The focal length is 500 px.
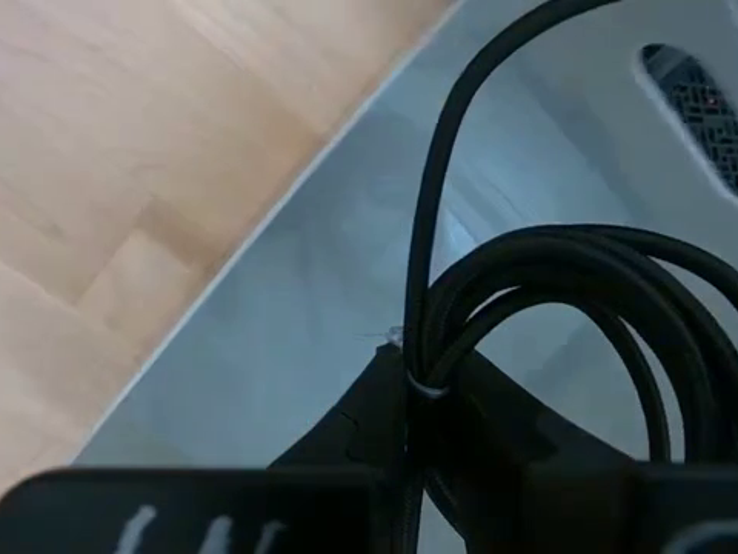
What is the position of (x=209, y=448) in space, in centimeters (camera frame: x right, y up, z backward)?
(-5.9, -6.4, -18.5)

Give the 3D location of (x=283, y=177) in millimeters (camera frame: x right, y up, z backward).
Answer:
(-27, 32, -160)

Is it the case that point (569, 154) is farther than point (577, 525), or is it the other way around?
point (569, 154)

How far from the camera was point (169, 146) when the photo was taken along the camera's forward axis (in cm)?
15.1

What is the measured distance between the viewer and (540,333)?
193mm

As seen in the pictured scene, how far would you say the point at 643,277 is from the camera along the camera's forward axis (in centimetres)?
10.2

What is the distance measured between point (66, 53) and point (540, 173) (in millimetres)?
151

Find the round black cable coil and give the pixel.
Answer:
(611, 354)

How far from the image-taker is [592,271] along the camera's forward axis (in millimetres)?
104

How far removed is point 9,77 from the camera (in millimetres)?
138

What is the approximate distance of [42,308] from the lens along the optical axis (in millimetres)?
159

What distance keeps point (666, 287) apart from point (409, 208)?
8.7 cm

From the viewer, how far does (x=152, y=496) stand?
3.5cm

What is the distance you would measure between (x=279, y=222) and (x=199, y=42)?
5.8cm

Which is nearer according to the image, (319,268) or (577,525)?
(577,525)

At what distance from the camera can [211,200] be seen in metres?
0.158

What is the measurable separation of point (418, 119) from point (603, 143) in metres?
0.064

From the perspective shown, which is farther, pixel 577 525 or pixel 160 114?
pixel 160 114
